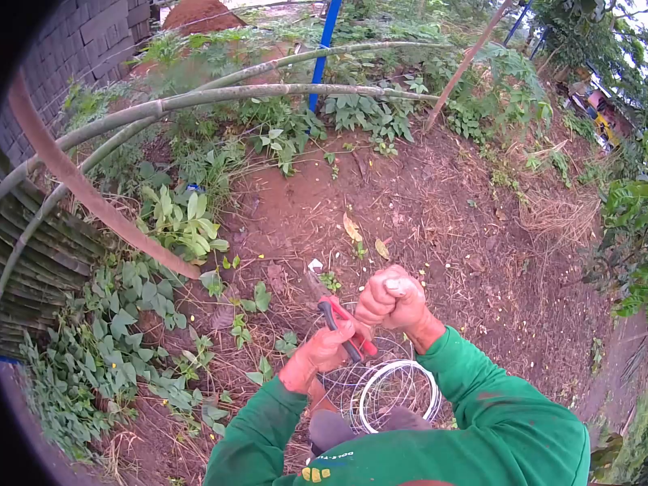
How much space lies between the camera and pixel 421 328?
0.315 metres

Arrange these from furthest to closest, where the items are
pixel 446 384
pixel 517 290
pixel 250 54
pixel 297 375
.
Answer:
1. pixel 517 290
2. pixel 250 54
3. pixel 297 375
4. pixel 446 384

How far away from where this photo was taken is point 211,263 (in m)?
1.146

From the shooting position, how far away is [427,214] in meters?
1.559

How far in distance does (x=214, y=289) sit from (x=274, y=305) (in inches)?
12.04

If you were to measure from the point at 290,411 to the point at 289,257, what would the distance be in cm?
99.2

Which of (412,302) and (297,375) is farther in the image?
(297,375)

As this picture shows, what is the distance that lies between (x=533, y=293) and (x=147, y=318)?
279.2cm

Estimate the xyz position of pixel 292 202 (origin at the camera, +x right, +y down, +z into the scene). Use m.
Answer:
(-0.178, -0.221, 1.372)

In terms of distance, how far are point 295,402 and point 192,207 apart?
2.491 ft

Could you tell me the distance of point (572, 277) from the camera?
69.15 inches

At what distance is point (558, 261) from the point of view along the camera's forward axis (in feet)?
5.620

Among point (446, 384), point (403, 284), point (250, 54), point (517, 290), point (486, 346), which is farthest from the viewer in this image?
point (517, 290)

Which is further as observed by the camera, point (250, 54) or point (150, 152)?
point (150, 152)

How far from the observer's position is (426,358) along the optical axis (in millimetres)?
314

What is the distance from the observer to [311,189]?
1412 mm

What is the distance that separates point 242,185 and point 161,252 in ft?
2.034

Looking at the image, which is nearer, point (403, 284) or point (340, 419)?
point (403, 284)

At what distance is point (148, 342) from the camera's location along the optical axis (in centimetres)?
95.3

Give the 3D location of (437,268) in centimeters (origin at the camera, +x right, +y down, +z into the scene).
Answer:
(70.4, 16.0, 144.2)

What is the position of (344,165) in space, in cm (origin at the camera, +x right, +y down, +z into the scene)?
(12.2, -48.4, 150.6)

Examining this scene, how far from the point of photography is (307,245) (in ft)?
4.428

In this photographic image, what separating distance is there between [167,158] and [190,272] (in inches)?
27.35
